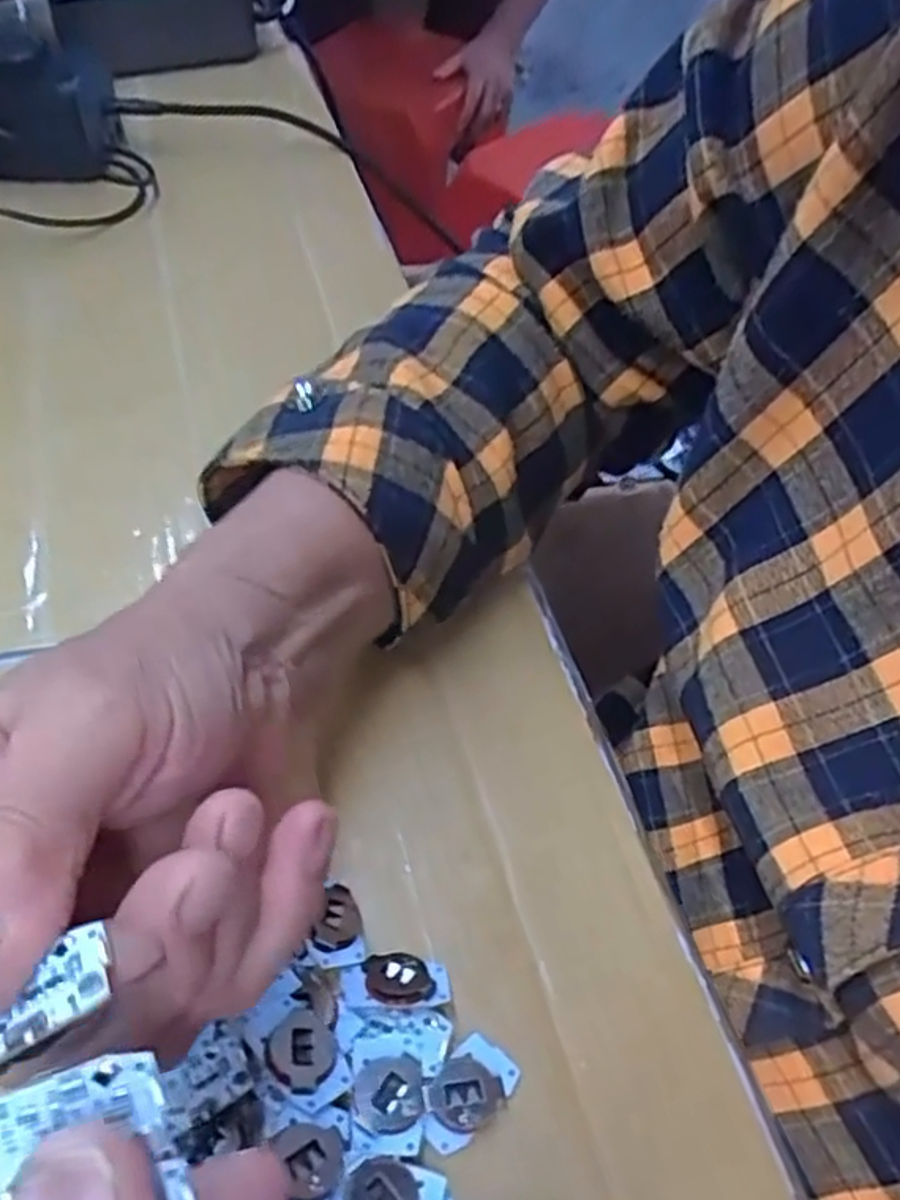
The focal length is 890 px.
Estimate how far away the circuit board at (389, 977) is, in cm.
25.0
